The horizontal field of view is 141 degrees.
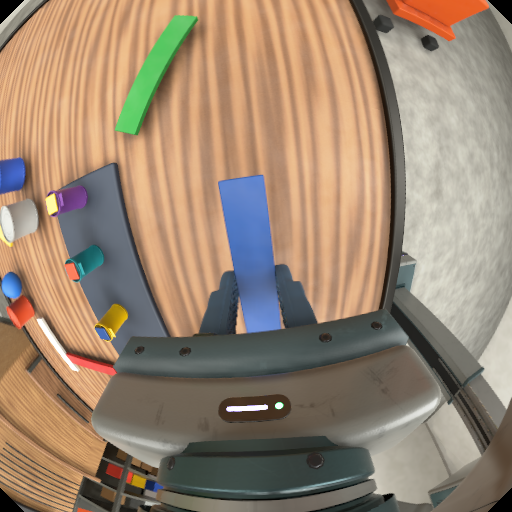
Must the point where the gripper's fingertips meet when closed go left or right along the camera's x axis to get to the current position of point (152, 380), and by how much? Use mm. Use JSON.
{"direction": "left", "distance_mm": 34}

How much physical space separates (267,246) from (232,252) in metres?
0.025

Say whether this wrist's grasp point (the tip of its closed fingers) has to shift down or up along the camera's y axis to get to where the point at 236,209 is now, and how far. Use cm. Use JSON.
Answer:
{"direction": "up", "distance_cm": 4.8}

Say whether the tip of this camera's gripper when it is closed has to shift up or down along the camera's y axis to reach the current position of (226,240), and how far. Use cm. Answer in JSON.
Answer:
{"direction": "up", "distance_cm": 3.5}

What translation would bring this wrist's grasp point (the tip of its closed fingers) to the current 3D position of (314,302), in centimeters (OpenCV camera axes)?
(7.7, 4.3, 9.9)

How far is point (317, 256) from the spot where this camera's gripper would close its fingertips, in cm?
10.5

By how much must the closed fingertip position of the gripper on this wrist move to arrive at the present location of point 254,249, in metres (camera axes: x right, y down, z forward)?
(-0.001, -0.022, -0.018)

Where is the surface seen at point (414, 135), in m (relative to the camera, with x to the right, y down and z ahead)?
(0.975, -0.741, 0.863)

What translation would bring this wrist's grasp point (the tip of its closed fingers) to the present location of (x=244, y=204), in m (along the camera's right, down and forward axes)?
(-0.008, -0.051, -0.030)

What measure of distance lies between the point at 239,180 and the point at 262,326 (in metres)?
0.118

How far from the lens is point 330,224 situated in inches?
8.80

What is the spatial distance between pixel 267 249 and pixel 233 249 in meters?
0.024

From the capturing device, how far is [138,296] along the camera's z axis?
242 mm

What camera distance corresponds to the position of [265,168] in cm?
20.1

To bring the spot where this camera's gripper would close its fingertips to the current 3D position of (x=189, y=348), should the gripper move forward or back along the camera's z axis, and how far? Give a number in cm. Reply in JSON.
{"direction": "back", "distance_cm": 9.4}

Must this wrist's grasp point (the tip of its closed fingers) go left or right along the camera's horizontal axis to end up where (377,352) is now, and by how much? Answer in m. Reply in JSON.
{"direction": "right", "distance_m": 0.040}

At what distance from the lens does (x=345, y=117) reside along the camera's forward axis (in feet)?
0.583

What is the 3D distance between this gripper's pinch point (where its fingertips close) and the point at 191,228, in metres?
0.105

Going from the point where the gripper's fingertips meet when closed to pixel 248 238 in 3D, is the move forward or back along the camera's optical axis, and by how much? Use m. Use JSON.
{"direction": "back", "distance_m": 0.021}

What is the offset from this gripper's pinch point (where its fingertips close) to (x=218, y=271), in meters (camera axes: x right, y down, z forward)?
(-0.045, 0.001, 0.080)
